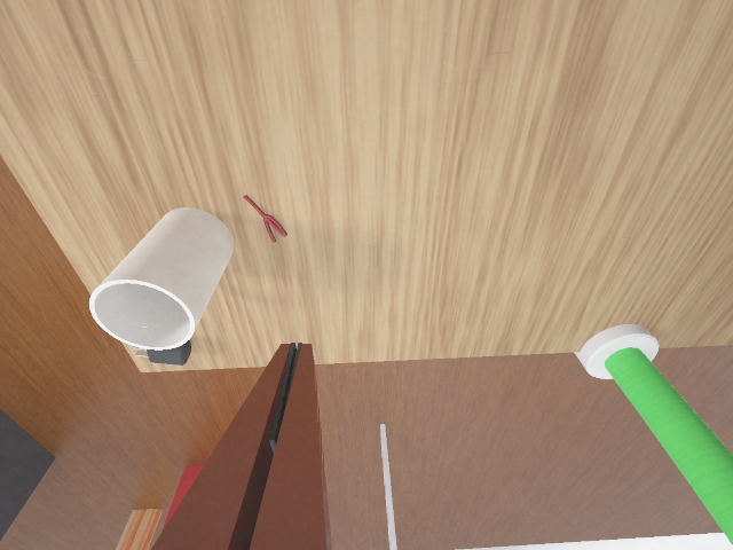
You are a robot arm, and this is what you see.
* **approach-axis distance from the gripper tips to the plug at (167, 355):** 7 inches
* **approach-axis distance from the gripper tips to the spot at pixel (511, 152):** 9 inches
* **approach-axis distance from the gripper tips to the mug at (172, 268):** 5 inches
